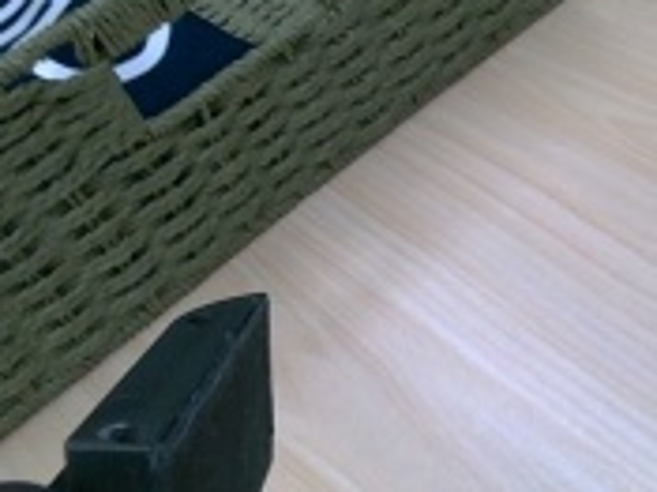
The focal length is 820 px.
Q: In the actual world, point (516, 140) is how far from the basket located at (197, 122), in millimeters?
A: 136 millimeters
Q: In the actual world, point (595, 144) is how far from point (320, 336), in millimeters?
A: 143 millimeters
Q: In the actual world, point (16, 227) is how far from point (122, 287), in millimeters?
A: 48 millimeters
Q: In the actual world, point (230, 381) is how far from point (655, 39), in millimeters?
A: 348 millimeters
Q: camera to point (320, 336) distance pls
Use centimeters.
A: 31.1 centimeters
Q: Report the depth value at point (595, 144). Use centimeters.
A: 34.0 centimeters
